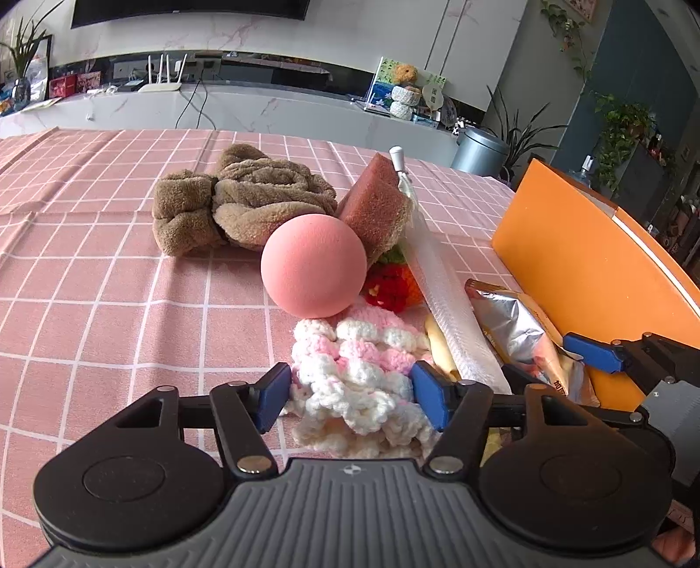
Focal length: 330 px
In this picture, how far from the camera is pixel (285, 97)?
Answer:
~4.0 feet
For this image, is the camera closer to pixel (178, 125) or not, when compared with pixel (111, 269)? Return a boolean.
Answer:
False
please estimate depth for pixel (512, 74)
Answer:
~4.9 feet
Tell me how far into the scene pixel (372, 99) sits, measured from the camera.
Answer:
~4.9 feet
Measure how far pixel (512, 74) and pixel (558, 63) are from each other.
Answer:
~1.4 feet
Camera-to-pixel (431, 132) range?
Answer:
~4.8 feet
Could you work out the distance between pixel (372, 99) and pixel (178, 125)?
Answer:
~3.2 feet
